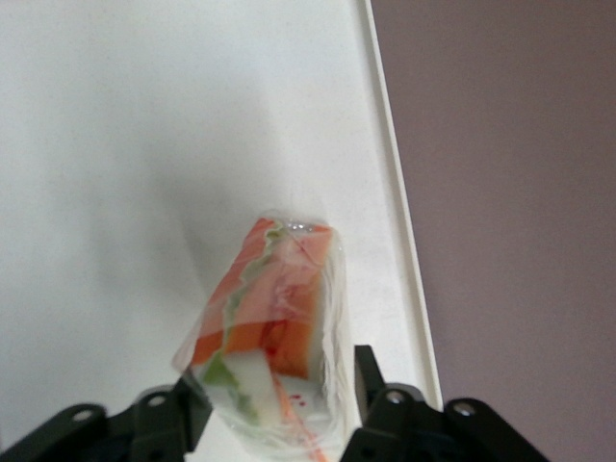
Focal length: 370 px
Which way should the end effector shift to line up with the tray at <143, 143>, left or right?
left
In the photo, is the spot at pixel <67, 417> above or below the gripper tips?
below
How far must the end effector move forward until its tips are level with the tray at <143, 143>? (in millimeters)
72
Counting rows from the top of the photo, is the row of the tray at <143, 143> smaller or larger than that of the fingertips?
smaller
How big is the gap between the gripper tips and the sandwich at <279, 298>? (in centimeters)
3.7
